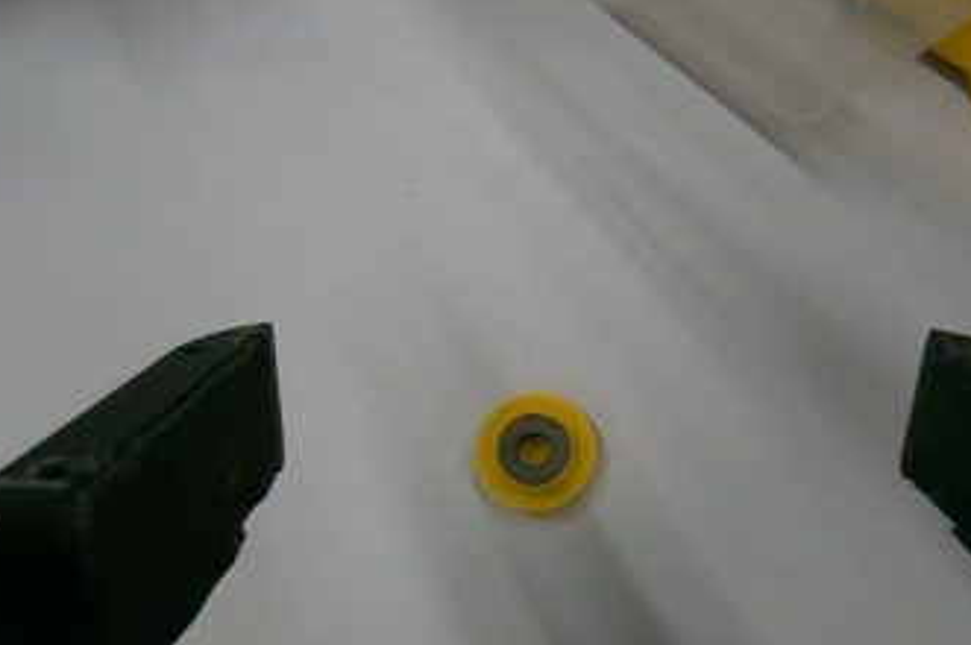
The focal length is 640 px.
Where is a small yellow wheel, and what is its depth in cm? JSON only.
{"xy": [538, 441], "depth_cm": 16.3}
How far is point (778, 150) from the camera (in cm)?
20.4
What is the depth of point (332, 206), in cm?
21.0
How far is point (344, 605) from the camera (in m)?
0.150
